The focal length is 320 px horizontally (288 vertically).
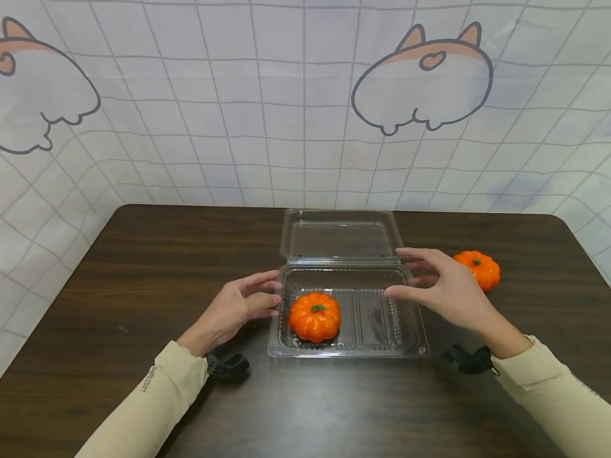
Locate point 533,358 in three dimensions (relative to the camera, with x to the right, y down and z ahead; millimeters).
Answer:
(245, 154, 331)

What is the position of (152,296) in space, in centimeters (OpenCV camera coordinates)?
(-27.9, 13.7, 59.1)

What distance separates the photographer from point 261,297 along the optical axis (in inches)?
18.64

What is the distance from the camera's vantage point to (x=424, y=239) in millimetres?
694

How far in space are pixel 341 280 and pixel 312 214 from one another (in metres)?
0.176

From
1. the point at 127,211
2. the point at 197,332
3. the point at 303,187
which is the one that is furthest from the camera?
the point at 127,211

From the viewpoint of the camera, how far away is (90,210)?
2.113ft

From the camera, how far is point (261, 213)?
75.0cm

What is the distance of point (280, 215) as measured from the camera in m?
0.744

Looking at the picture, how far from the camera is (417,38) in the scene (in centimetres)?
41.0

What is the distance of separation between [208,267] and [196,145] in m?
0.263

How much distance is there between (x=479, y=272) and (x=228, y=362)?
1.407ft

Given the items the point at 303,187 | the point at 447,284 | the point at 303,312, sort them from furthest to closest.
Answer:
the point at 303,187 → the point at 303,312 → the point at 447,284

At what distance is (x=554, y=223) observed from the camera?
0.691 metres

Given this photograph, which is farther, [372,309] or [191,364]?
[372,309]

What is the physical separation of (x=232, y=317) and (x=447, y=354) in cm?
29.9

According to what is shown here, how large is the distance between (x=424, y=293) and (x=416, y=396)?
7.24 inches

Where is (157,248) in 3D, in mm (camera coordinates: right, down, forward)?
(-305, 45, 664)

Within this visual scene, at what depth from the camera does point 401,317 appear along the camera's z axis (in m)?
0.523

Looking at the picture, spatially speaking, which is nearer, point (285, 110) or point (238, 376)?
point (238, 376)

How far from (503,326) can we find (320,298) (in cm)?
25.0

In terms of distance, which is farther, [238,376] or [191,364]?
[238,376]

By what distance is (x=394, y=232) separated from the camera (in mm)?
623
